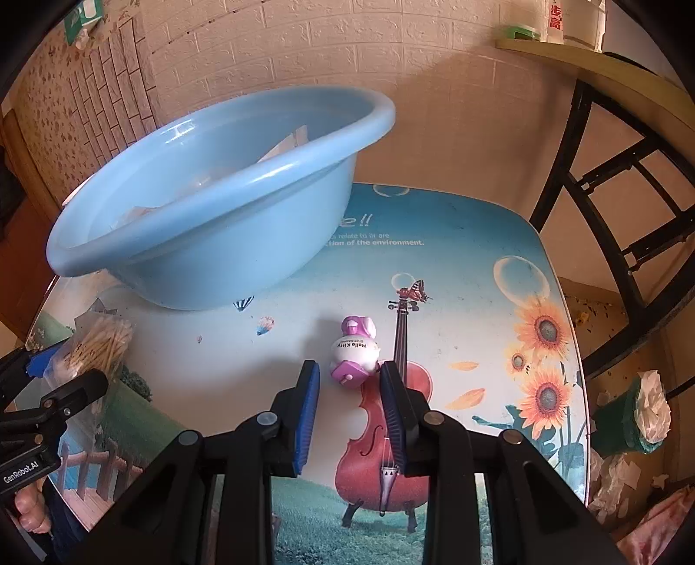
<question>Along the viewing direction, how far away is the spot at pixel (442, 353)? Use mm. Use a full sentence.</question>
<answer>The spot at pixel (442, 353) appears at a camera distance of 136 millimetres.</answer>
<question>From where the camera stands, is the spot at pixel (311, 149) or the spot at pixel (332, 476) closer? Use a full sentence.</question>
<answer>Between the spot at pixel (311, 149) and the spot at pixel (332, 476), the one closer to the camera is the spot at pixel (311, 149).</answer>
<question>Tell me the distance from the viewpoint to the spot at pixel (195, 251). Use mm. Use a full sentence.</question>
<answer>The image puts the spot at pixel (195, 251) at a depth of 96 millimetres.</answer>
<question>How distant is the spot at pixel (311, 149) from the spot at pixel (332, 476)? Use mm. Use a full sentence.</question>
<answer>Taking depth into account, the spot at pixel (332, 476) and the spot at pixel (311, 149) are 132 millimetres apart.</answer>
